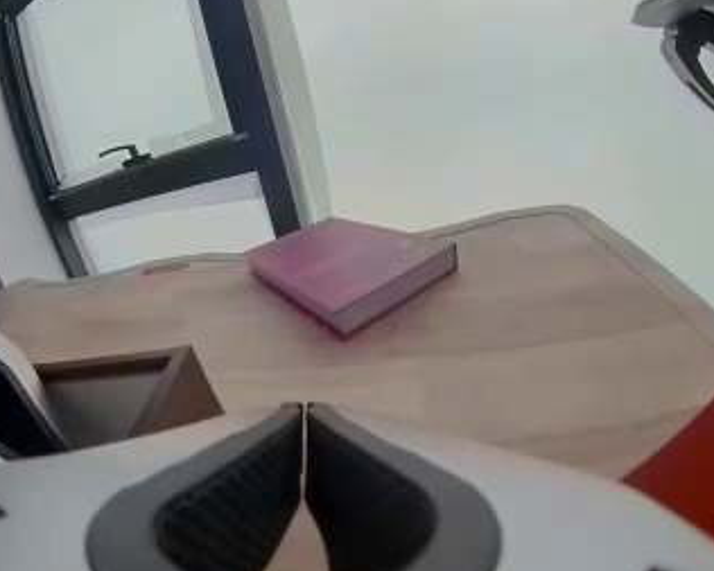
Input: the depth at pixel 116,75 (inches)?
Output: 29.4
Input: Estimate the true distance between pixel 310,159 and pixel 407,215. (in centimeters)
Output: 30.0
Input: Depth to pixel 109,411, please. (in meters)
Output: 0.138
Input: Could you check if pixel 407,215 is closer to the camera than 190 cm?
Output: Yep.
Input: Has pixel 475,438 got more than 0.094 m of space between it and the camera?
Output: Yep.
